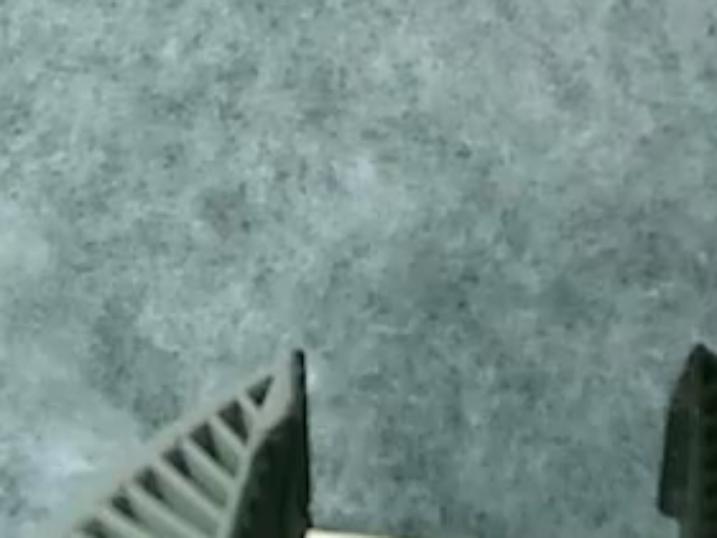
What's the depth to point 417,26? 15.7 centimeters
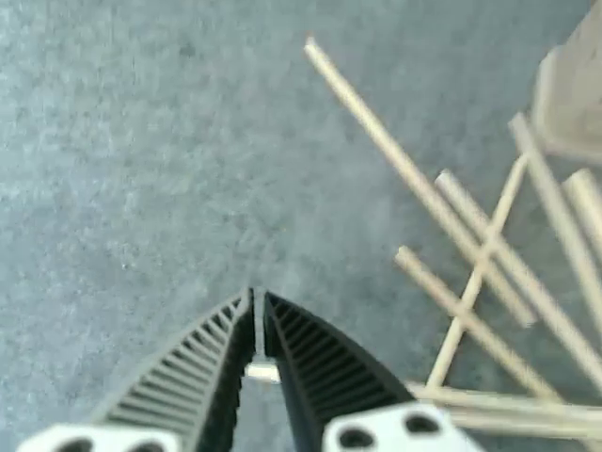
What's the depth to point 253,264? 22.7 centimeters
